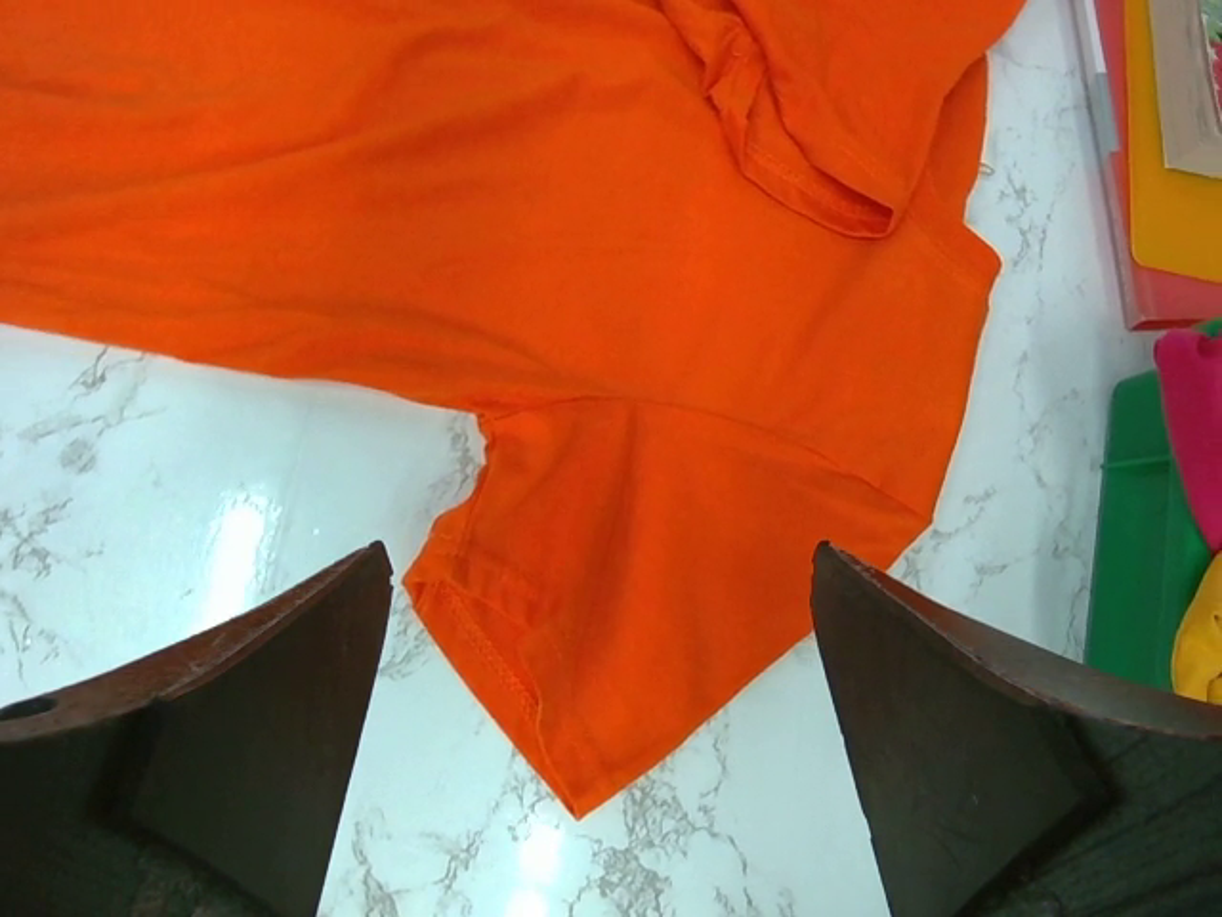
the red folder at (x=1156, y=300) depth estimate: 35.5 centimetres.
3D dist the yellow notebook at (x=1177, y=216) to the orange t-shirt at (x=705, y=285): 24.2 centimetres.
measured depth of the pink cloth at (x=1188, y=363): 28.0 centimetres.
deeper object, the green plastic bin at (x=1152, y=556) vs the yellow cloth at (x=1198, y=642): The green plastic bin.
